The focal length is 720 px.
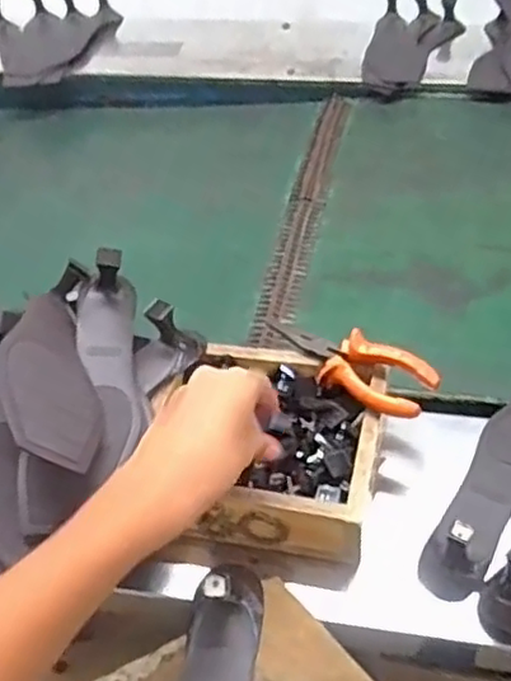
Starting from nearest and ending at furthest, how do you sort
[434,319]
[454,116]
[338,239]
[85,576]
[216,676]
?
[85,576] → [216,676] → [434,319] → [338,239] → [454,116]

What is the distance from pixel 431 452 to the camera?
1.968 ft

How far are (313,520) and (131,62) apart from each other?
889mm

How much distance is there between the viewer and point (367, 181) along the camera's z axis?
89.3cm

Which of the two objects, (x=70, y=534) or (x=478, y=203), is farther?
(x=478, y=203)

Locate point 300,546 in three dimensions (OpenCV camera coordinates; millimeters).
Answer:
(33, 150, 516)

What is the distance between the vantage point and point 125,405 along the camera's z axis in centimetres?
55.4

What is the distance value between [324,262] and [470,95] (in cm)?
39.6

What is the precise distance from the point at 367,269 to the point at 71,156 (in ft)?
1.57

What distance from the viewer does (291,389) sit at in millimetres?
585

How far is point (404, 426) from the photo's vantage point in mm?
630

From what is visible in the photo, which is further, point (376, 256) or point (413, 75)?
point (413, 75)

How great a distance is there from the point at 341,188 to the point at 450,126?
19.9 cm

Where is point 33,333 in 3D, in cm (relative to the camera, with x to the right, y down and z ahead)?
(-16.5, -0.5, 54.6)

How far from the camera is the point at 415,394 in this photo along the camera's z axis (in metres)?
0.66

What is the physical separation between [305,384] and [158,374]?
0.389 feet

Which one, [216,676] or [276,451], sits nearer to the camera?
[216,676]

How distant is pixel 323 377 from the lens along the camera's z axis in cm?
56.6

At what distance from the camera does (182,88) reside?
1099 millimetres

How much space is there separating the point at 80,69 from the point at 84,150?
0.596 ft

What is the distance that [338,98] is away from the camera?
1041mm

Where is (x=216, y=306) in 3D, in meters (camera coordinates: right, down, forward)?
(-0.041, -0.035, 0.769)

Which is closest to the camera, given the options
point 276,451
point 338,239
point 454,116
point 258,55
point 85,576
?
point 85,576
